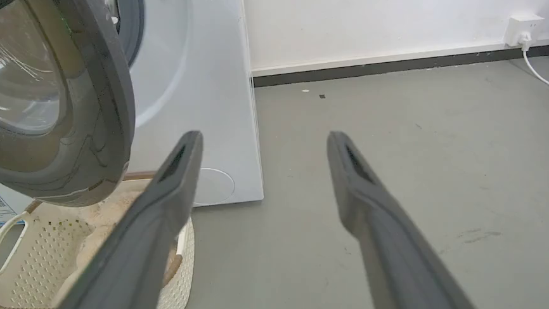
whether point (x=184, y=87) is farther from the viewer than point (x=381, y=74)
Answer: no
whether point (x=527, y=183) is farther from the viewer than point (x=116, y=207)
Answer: yes
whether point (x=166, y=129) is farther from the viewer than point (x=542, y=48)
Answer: no
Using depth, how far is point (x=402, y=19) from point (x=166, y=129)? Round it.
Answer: Estimated: 0.83 m.
